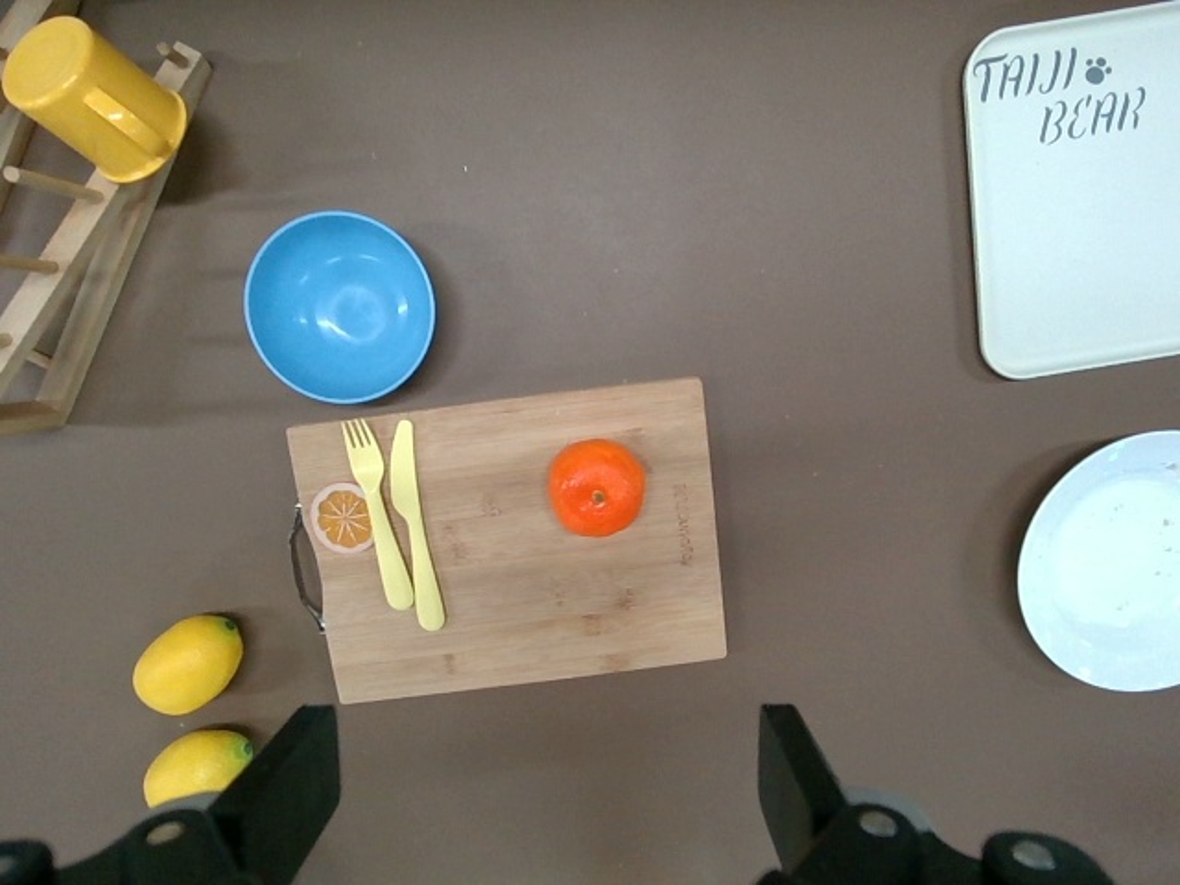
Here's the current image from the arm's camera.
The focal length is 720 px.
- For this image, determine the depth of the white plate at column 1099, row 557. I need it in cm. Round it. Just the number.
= 60
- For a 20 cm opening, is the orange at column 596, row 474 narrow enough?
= yes
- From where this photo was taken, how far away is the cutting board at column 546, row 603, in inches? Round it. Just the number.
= 23
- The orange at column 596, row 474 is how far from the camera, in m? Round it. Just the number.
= 0.51
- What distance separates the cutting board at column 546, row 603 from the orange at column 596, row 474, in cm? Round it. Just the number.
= 14
